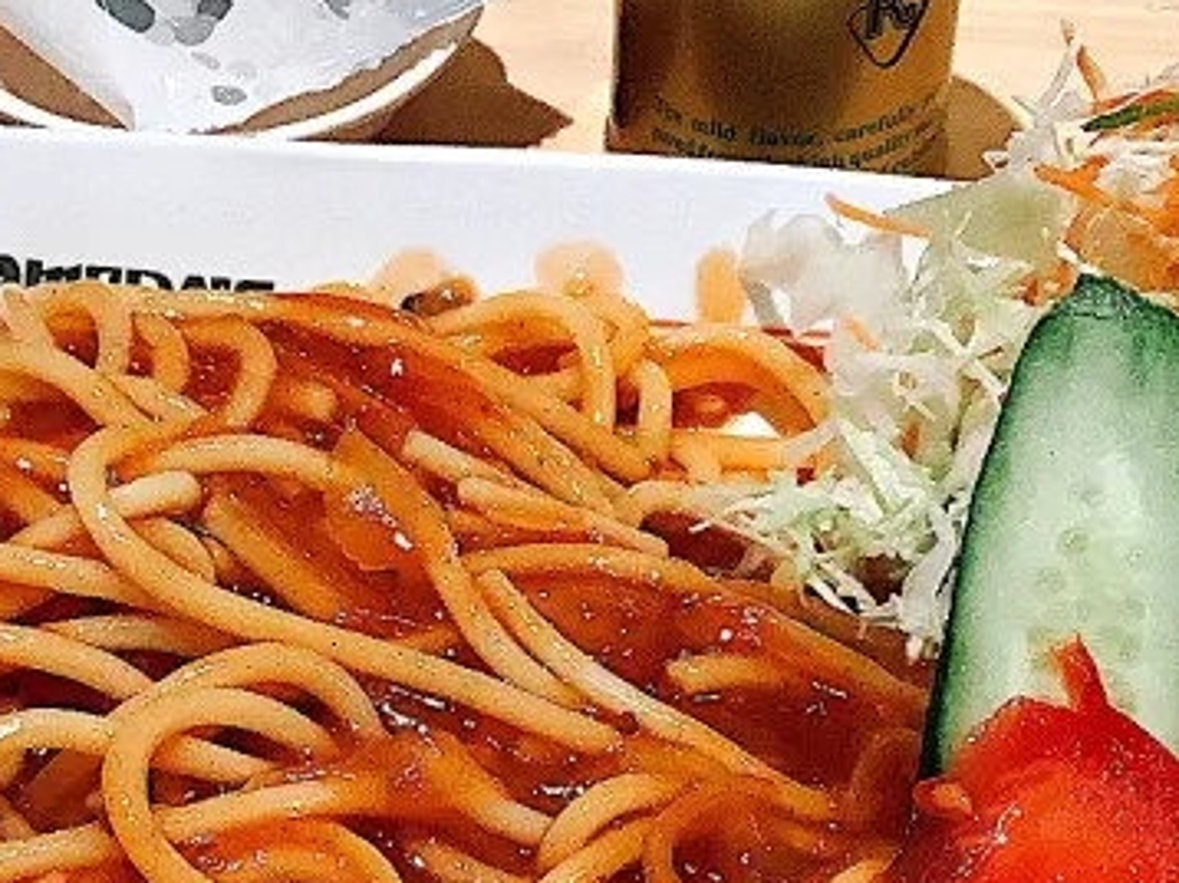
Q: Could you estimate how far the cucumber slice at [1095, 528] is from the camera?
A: about 15.4 in
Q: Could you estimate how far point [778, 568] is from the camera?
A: about 17.1 in
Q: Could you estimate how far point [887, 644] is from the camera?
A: about 16.7 in
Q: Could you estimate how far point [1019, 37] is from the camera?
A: about 21.3 in
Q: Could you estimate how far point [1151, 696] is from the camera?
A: about 15.2 in
